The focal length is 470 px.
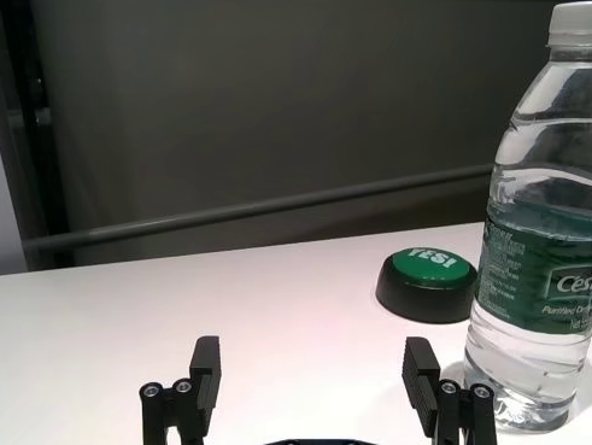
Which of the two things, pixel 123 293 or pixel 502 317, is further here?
pixel 123 293

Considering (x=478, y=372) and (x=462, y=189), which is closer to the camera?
(x=478, y=372)

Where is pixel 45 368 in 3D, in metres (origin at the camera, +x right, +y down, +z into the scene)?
(-0.182, 0.106, 0.338)

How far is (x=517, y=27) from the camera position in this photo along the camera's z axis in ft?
3.735

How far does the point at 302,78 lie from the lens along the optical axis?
0.981 meters

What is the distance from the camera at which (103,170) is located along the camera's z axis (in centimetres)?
90.1

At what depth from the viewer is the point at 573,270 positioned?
23.3 cm

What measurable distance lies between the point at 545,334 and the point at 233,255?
1.087ft

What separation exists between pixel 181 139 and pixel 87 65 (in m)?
0.210

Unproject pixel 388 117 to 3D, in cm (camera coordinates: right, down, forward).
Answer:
(21.5, -24.4, 110.2)

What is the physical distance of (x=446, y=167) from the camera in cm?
122.1

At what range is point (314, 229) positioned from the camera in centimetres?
110.8

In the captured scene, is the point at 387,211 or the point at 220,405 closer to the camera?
the point at 220,405

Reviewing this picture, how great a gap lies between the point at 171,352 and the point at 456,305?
22.6 centimetres

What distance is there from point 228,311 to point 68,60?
2.113 ft

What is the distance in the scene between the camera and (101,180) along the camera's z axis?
907 mm

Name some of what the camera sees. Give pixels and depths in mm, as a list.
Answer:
- bottle (550, 224): 230 mm

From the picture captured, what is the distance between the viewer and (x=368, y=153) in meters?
1.117
